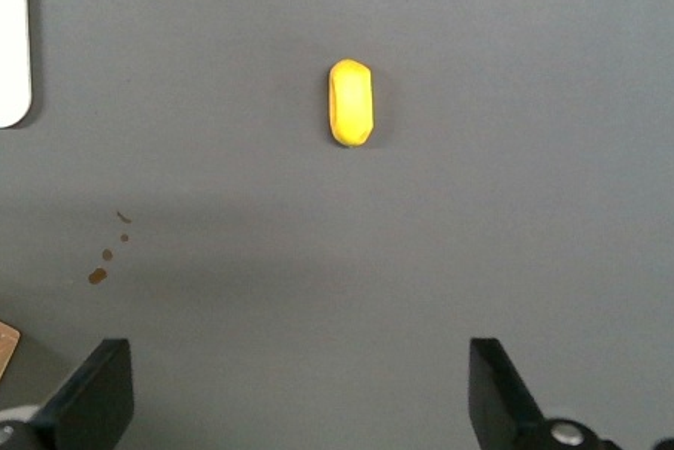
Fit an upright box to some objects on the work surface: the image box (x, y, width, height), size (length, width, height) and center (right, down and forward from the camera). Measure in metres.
yellow block: [329, 60, 44, 88]; [0.082, 0.040, 0.041]; [0.014, -0.118, 0.550] m

